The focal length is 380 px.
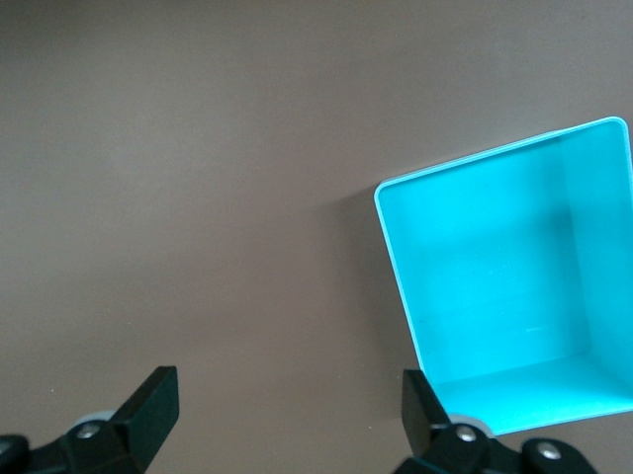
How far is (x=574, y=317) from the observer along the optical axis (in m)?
0.50

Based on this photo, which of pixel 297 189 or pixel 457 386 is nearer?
pixel 297 189

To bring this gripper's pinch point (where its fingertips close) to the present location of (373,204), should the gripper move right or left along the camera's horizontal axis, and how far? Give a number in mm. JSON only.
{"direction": "right", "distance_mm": 80}

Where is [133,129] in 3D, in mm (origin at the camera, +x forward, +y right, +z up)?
(485, -237, 139)

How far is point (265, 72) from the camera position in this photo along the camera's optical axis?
457 mm

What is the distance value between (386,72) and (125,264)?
426mm

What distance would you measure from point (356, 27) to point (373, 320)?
1.205ft

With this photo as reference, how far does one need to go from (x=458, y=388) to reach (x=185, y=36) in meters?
0.57

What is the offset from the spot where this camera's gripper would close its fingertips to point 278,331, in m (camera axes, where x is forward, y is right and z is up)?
(0.373, -0.046, -0.070)

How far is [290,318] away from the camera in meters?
0.53

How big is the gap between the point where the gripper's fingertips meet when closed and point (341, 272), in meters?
0.35

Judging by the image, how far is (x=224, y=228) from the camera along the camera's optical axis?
50.7 centimetres

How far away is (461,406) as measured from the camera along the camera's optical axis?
0.49 m

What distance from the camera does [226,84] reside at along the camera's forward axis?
0.46 metres

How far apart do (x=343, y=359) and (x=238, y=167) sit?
30.0cm

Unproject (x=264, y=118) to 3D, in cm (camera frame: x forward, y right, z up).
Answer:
(47.0, -6.7, 14.7)

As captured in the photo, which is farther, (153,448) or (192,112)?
(192,112)

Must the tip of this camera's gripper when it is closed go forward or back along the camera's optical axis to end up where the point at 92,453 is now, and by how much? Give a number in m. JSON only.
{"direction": "back", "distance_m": 0.067}

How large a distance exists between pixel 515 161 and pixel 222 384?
502 mm

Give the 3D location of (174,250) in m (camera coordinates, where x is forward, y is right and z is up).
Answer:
(0.519, -0.196, -0.016)

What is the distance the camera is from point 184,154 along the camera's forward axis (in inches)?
19.20

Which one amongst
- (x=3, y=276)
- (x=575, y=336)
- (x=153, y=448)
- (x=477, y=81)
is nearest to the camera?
(x=153, y=448)

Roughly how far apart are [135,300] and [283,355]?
0.733 ft

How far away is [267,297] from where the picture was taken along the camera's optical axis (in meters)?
0.53

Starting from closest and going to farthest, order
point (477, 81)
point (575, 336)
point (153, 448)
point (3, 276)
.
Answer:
1. point (153, 448)
2. point (477, 81)
3. point (575, 336)
4. point (3, 276)

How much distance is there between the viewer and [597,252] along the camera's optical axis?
0.44m

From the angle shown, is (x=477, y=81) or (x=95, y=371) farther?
(x=95, y=371)
